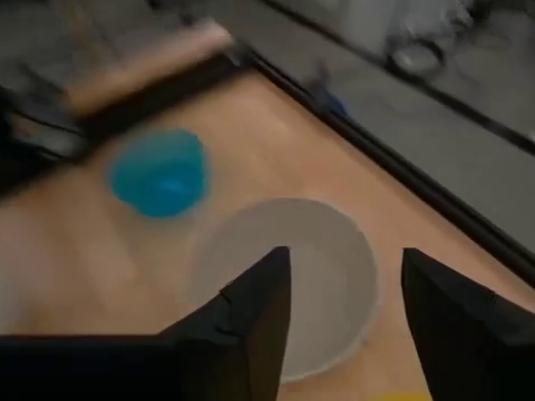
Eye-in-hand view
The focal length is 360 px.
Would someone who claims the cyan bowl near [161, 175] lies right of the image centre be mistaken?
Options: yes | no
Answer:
yes
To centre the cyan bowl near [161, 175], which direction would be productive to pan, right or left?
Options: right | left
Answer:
left
